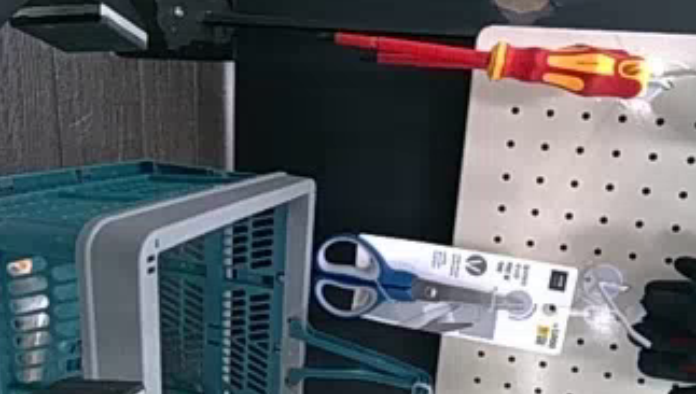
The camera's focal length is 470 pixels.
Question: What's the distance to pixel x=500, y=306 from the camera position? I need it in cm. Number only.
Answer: 36.6

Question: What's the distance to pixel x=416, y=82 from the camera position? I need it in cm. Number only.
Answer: 47.9

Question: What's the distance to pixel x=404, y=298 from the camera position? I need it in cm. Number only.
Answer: 38.9

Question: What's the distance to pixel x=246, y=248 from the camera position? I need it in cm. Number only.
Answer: 39.9

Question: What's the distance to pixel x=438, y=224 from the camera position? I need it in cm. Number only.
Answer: 49.3

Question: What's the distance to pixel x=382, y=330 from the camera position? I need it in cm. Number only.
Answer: 51.0

